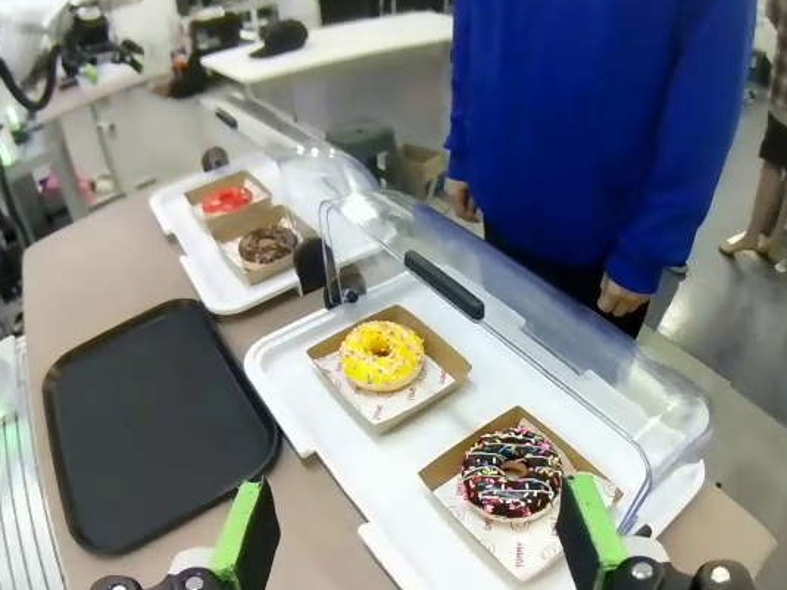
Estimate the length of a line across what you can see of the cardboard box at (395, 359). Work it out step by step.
Actual span ~ 13.3 cm
Edges: (339, 398), (436, 333)
Apparent span = sqrt((436 - 339)**2 + (398 - 333)**2) = 117 px
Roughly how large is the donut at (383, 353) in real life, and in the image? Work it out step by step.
Actual span ~ 9.1 cm
Edges: (342, 356), (424, 356)
Apparent span = 424 - 342 = 82 px
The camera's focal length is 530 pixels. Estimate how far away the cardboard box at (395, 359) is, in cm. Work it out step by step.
Distance = focal length * actual span / apparent span = 530 * 13.3 / 117 = 60.2 cm
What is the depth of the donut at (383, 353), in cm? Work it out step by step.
Distance = focal length * actual span / apparent span = 530 * 9.1 / 82 = 58.8 cm
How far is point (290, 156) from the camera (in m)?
0.641
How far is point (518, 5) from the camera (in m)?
0.563
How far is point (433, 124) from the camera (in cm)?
309.0
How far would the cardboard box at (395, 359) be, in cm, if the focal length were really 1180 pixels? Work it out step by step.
Distance = focal length * actual span / apparent span = 1180 * 13.3 / 117 = 134.1 cm
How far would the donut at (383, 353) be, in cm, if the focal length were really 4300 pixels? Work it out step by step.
Distance = focal length * actual span / apparent span = 4300 * 9.1 / 82 = 477.2 cm
